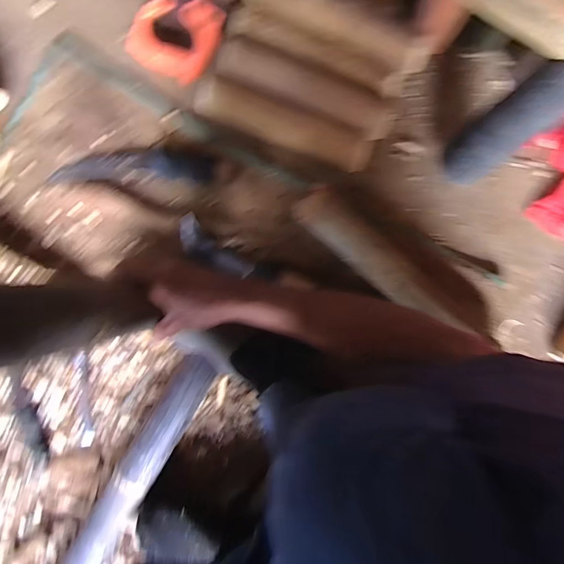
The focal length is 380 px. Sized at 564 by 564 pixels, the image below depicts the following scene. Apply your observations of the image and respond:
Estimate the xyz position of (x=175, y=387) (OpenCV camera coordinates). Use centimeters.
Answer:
(-16.3, 16.2, 58.7)

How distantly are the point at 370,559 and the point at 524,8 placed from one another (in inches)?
19.90

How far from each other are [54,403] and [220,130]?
52.4 cm

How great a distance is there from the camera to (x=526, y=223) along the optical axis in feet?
2.139

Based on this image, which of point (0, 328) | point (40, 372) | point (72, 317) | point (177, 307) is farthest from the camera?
point (40, 372)

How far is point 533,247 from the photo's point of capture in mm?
655

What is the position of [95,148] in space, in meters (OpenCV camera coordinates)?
(-0.303, -0.217, 0.622)

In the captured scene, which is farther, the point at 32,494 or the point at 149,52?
the point at 32,494

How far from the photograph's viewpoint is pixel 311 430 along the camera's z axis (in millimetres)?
210

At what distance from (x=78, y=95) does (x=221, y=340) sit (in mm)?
440

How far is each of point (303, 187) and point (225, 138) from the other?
0.480 ft

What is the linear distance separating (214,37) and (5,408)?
67.0cm

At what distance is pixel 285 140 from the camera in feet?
2.019

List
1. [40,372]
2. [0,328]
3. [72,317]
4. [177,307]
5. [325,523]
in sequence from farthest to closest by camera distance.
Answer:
[40,372]
[177,307]
[72,317]
[0,328]
[325,523]

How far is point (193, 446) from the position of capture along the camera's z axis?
63.3cm

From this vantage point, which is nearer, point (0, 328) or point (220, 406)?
point (0, 328)

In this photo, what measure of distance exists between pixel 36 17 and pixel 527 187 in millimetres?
826

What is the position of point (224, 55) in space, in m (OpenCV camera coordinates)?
(-0.086, -0.336, 0.570)

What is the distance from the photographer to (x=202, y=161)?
605 millimetres

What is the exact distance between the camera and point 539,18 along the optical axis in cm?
39.0

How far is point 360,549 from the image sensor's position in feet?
0.627

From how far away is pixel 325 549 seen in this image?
187 millimetres

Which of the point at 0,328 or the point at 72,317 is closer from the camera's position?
the point at 0,328
